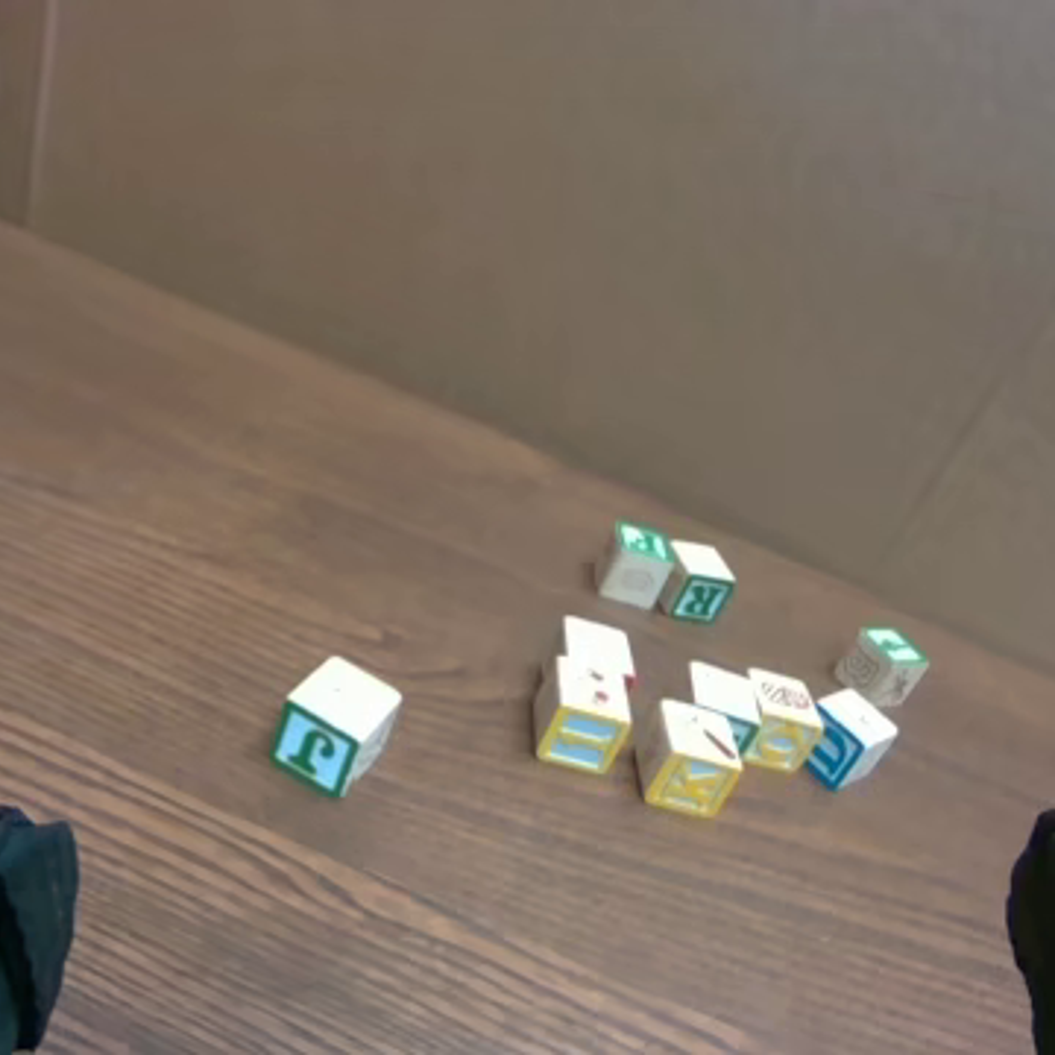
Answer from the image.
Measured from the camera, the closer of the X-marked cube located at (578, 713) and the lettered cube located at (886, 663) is the X-marked cube.
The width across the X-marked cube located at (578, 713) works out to 3.8 cm.
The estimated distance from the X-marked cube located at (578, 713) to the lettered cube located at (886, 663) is 20.9 cm.
